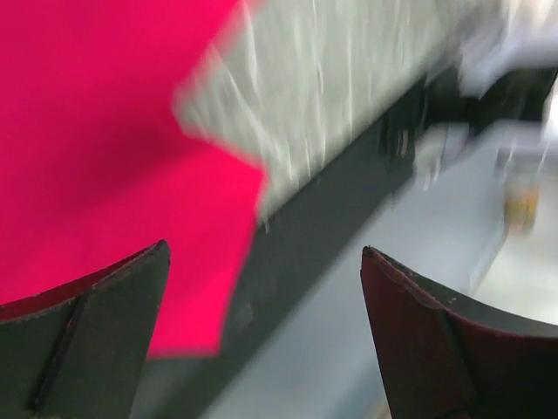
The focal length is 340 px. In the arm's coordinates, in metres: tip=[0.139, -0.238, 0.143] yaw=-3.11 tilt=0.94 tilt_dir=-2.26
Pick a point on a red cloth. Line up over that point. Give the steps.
Red cloth: at (103, 178)
Where the gripper would land: (148, 204)
Gap right in the image ≈ -0.028 m
Gap up in the image ≈ 0.021 m
Image right, in the arm's axes = (cos(yaw), sin(yaw)) = (cos(-3.11), sin(-3.11)) = (-1.000, -0.032)
Image up, in the arm's axes = (-sin(yaw), cos(yaw)) = (0.032, -1.000)
Move = gap right × image right + gap up × image up = -0.028 × (-1.000, -0.032) + 0.021 × (0.032, -1.000) = (0.029, -0.020) m
Target = tip + move = (0.139, -0.238) + (0.029, -0.020) = (0.168, -0.258) m
Length of the move = √(0.029² + (-0.020)²) = 0.035 m
Already lined up (within 0.02 m)? 0.035 ≥ 0.02, so no
